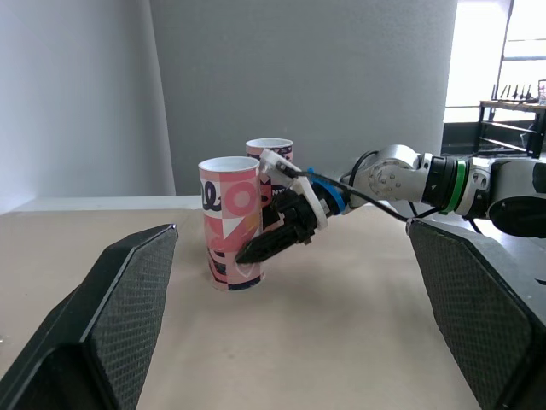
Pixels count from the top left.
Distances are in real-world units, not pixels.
The direct distance between the spot at pixel column 524, row 286 and the spot at pixel column 142, row 368 works out to 3.2 inches.
Between the spot at pixel column 514, row 370 and the spot at pixel column 119, row 393, the distance is 2.9 inches.
Along the camera's viewing axis, the spot at pixel column 116, row 320 is 2.5 inches out.
The distance from the spot at pixel column 508, row 383 to the spot at pixel column 91, row 275 is 3.3 inches.
Judging by eye, the spot at pixel column 514, row 370 is 2.4 inches from the camera.
